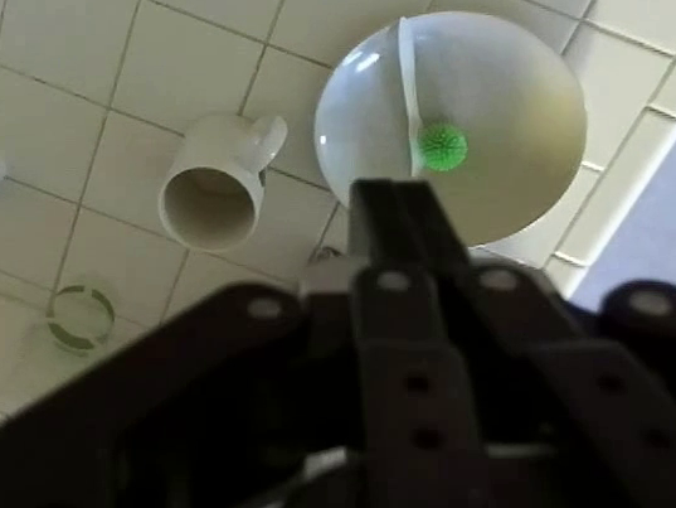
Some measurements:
The longest side of the mug at (214, 197) is approximately 11.7 cm.
Width-wise, the mug at (214, 197) comes in at 7.8 cm.
The green brush at (442, 149) and the bowl at (509, 138) are 5.6 cm apart.
